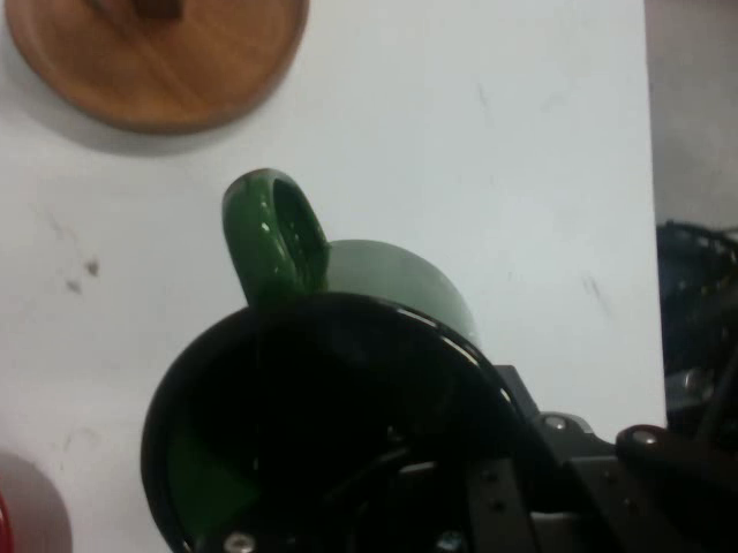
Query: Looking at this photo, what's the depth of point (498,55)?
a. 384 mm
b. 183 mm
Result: a
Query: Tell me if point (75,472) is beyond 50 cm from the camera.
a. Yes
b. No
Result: b
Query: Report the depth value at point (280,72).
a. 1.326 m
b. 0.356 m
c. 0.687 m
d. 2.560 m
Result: b
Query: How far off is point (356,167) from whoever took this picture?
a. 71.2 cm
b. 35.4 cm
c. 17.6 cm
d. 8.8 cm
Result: b
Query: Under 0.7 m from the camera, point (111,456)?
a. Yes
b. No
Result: a
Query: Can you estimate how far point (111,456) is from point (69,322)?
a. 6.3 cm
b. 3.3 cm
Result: a
